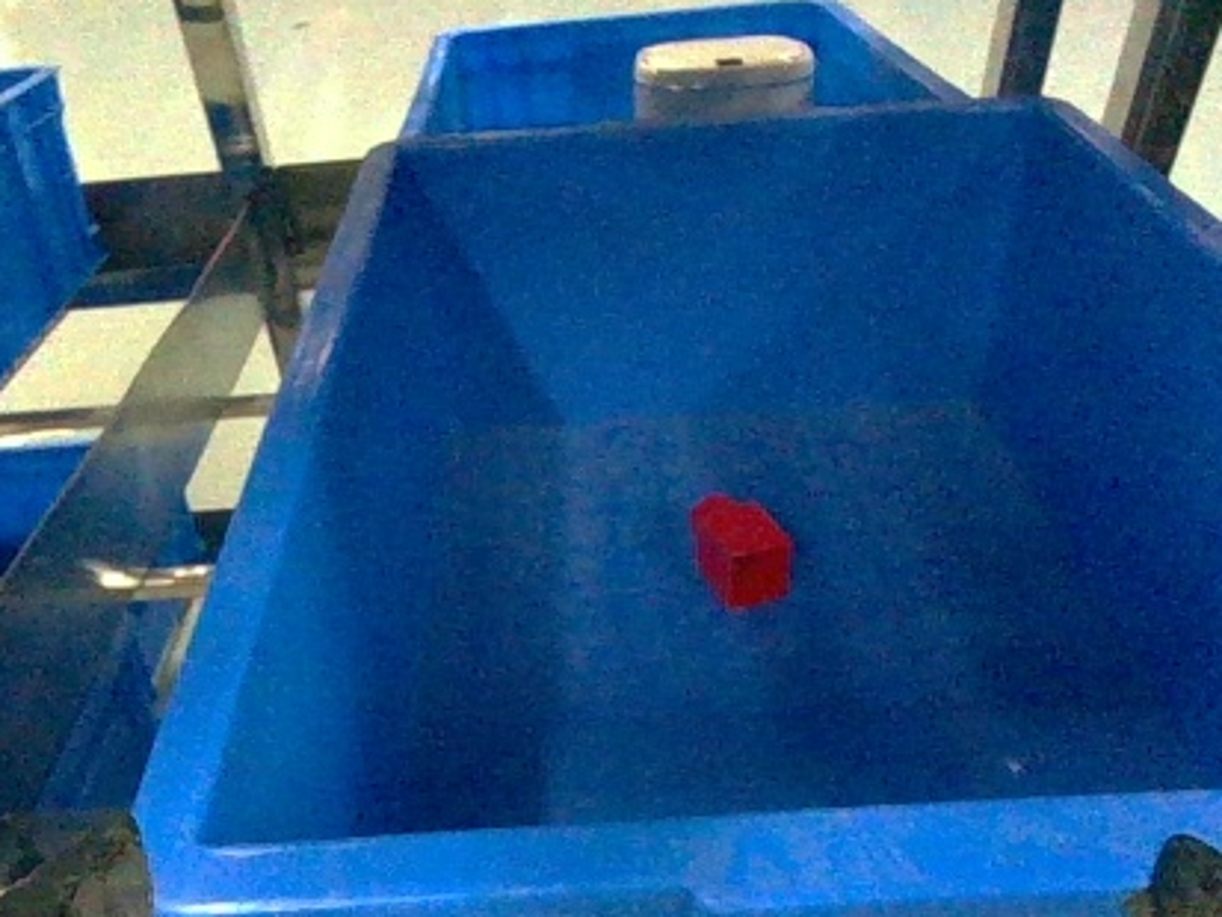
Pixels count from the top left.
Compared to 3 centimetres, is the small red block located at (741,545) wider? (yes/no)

yes

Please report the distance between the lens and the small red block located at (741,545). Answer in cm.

55.2 centimetres

